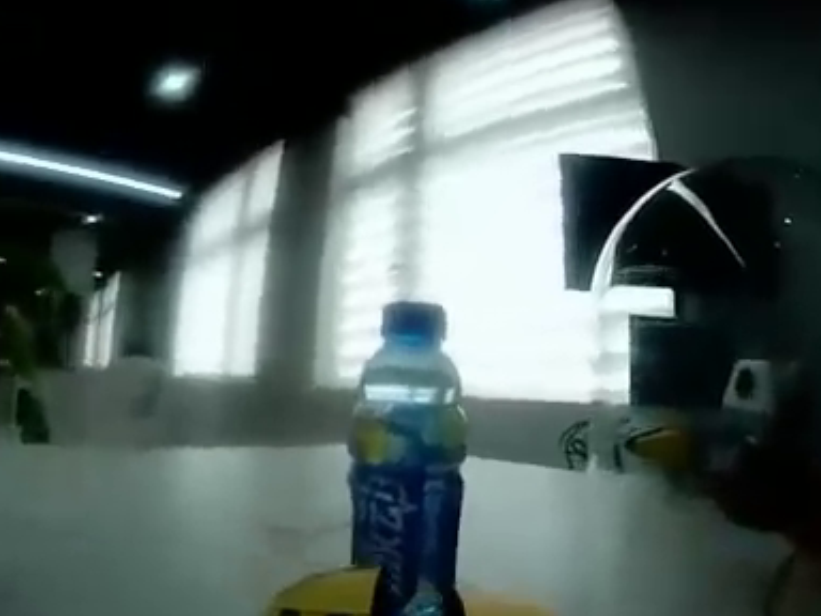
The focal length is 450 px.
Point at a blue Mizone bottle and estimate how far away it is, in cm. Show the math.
Position in the image: (405, 445)
Edges: (351, 473), (458, 473)
Apparent size = 458 - 351 = 107 px
Physical size ≈ 6.2 cm
Distance from the camera = focal length · physical size / apparent size = 450 · 6.2 / 107 = 26.1 cm
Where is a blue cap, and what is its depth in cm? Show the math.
Position in the image: (420, 319)
Edges: (384, 317), (446, 323)
Apparent size = √((446 - 384)² + (323 - 317)²) = 62 px
Physical size ≈ 3.8 cm
Distance from the camera = focal length · physical size / apparent size = 450 · 3.8 / 62 = 27.6 cm
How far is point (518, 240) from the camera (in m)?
1.768
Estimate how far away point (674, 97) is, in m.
1.279
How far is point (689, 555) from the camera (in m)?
0.417
